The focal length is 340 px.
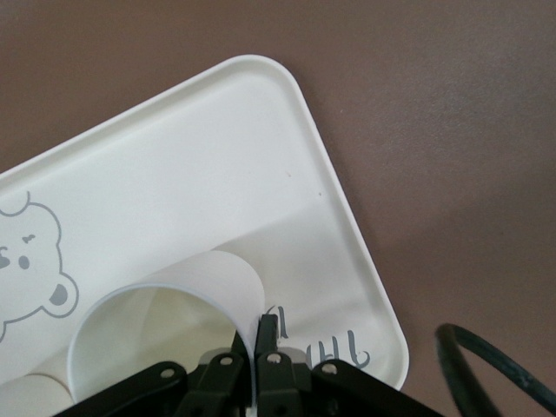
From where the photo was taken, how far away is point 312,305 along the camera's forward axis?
0.679 ft

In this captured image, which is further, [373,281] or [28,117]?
[28,117]

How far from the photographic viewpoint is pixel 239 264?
0.636 feet

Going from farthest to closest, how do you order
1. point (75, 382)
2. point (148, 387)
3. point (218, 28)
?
point (218, 28), point (75, 382), point (148, 387)

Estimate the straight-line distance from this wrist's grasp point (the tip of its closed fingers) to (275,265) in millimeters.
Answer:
53

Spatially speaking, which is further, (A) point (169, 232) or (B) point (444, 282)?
(A) point (169, 232)

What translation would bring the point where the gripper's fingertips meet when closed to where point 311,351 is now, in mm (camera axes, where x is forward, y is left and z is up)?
(44, -30, -28)

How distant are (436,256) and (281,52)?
0.510 feet

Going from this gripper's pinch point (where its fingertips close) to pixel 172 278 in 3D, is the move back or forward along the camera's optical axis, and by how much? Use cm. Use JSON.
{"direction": "back", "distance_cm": 2.8}

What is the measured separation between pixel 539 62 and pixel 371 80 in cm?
9.2

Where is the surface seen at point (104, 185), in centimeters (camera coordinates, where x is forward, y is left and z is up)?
(22.5, 11.8, 1.6)

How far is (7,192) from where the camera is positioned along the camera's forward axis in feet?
0.773

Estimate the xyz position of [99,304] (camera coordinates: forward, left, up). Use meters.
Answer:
(0.134, 0.072, -0.038)

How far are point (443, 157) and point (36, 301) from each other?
288 millimetres

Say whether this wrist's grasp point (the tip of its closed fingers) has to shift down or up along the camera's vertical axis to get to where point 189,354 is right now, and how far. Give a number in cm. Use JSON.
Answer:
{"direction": "down", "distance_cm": 2.0}

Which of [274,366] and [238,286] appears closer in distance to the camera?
[274,366]

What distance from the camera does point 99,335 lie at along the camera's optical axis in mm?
145

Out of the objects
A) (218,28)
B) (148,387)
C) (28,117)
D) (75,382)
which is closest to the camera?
(148,387)

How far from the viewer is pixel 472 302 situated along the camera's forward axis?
0.195 metres

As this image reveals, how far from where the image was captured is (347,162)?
0.669ft

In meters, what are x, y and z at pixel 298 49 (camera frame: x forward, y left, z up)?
(0.207, -0.011, 0.099)

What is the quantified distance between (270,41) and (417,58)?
8.9 centimetres

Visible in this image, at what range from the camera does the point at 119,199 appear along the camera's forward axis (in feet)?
0.735

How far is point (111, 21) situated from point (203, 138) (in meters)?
0.104

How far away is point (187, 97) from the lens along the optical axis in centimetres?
21.3

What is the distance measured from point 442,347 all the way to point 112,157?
0.232 metres

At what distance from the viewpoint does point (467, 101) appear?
0.194m
